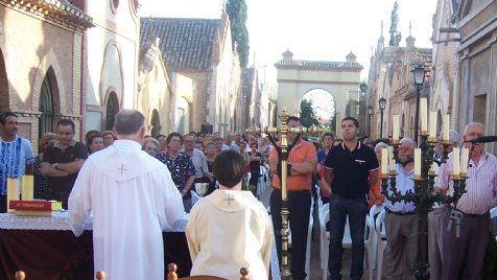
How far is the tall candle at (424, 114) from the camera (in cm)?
570.3
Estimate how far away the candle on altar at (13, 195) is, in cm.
609.8
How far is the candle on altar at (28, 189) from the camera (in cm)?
626.6
